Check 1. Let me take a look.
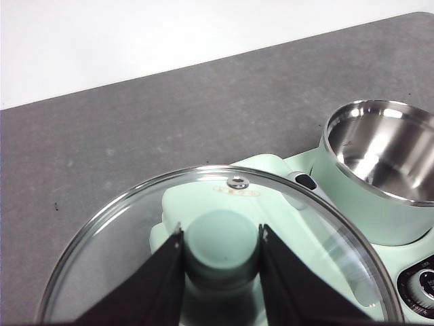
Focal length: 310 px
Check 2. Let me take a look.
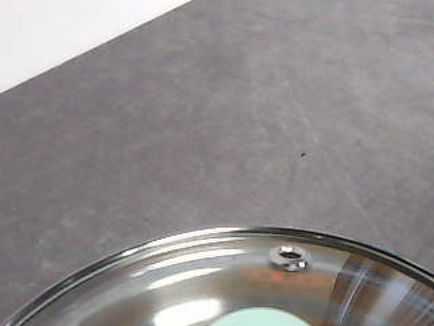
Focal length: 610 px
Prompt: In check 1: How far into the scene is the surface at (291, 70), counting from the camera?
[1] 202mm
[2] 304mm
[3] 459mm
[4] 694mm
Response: [4]

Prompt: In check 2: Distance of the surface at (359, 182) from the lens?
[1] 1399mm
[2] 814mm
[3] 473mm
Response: [3]

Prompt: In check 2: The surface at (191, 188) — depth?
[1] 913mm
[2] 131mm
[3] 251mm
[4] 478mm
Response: [4]

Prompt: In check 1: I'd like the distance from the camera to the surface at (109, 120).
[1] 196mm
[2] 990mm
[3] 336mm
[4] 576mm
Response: [4]

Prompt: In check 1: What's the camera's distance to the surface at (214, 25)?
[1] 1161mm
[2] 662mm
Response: [2]

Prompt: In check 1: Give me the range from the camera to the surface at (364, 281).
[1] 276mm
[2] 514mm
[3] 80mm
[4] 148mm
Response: [4]

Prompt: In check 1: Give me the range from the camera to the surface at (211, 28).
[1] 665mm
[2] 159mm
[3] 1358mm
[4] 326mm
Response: [1]

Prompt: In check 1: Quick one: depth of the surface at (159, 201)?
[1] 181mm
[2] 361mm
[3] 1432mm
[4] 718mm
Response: [1]

